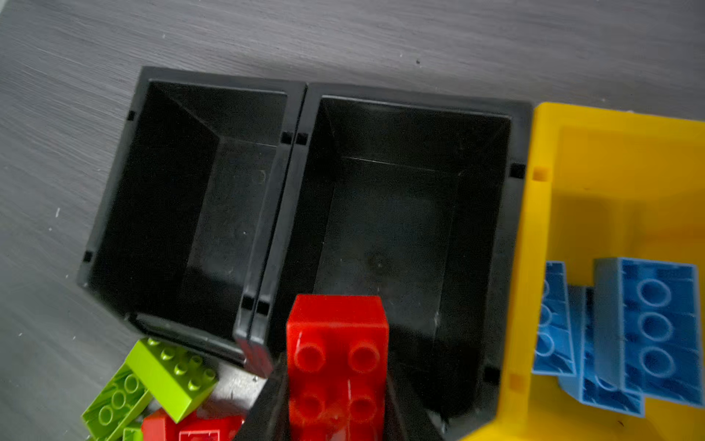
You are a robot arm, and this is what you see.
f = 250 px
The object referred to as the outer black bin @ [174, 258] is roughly 18.0 cm long.
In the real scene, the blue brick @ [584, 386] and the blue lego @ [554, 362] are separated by 2.1 cm, point to point.
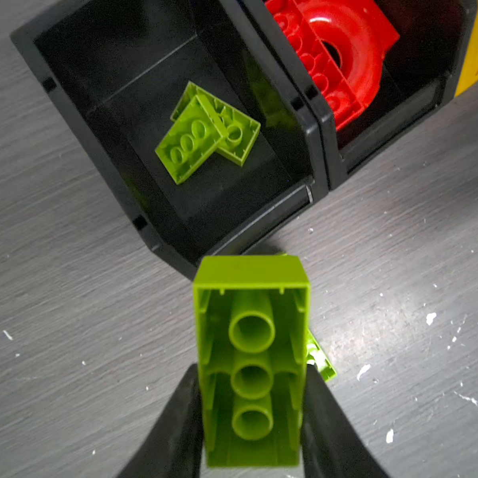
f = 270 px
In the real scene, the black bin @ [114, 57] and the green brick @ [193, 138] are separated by 8.0 cm, point to point.
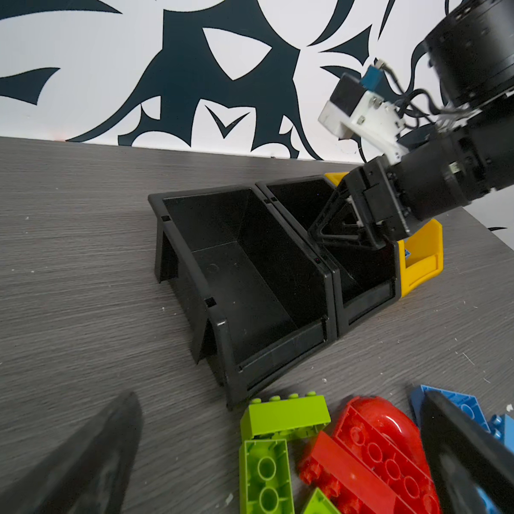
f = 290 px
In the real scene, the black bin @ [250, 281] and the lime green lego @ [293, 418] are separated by 15.2 cm, point to point.
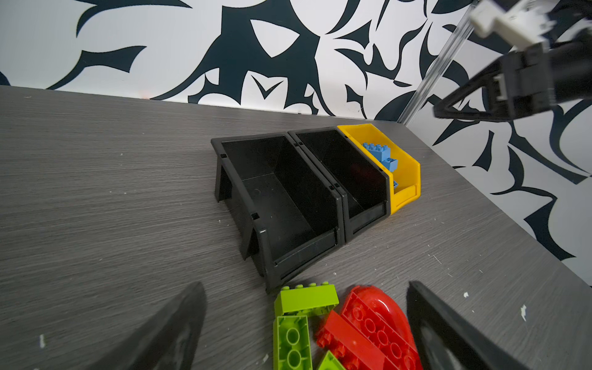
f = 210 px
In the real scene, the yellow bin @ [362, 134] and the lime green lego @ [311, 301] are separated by 36.2 cm, point to point.
